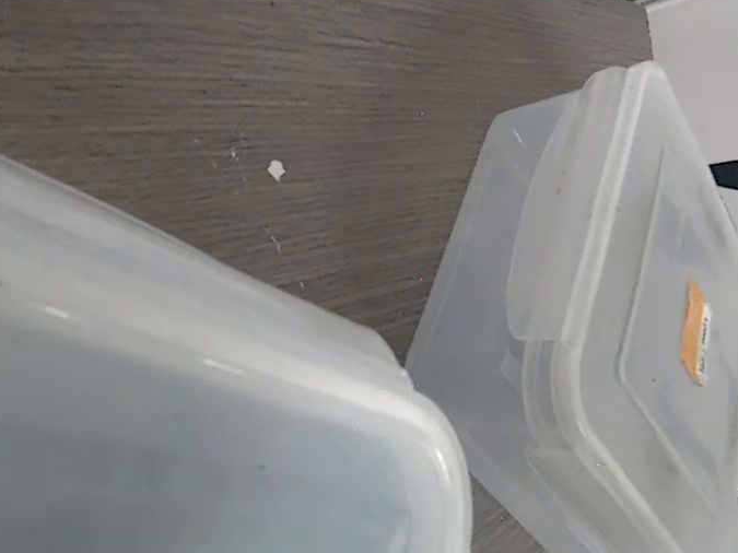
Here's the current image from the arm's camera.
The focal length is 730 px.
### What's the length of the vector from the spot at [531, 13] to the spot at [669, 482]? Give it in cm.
~25.0cm

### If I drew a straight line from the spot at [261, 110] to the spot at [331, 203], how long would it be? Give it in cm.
~4.6cm

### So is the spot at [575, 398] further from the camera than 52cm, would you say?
nope

